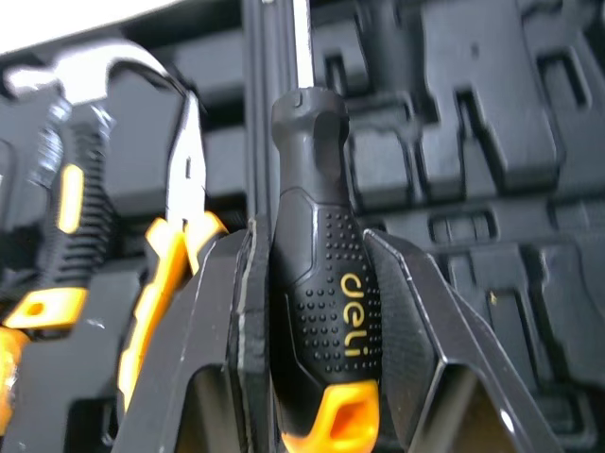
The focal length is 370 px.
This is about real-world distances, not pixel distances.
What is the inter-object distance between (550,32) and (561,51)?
1.1 centimetres

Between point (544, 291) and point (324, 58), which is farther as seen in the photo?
point (324, 58)

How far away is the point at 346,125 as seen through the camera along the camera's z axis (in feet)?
0.322

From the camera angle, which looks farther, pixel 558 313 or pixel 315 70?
pixel 315 70

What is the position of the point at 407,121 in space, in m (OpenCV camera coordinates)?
(0.046, -0.046, 0.163)

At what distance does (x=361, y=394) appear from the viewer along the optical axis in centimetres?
6.9

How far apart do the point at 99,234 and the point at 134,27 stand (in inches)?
4.56

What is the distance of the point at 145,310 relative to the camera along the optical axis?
0.497 feet

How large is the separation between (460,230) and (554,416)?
7.1cm

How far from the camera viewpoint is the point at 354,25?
17.2 centimetres

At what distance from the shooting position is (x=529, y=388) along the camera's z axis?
0.411 feet

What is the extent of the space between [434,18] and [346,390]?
0.159 meters

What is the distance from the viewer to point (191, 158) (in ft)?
0.559

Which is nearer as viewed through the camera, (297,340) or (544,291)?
(297,340)

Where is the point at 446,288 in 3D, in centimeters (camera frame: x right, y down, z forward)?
(2.5, 1.1, 6.6)

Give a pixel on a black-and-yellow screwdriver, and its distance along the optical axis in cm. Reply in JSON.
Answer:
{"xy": [322, 311], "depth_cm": 7.2}

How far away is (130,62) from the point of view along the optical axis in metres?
0.193

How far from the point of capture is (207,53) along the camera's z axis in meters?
0.182
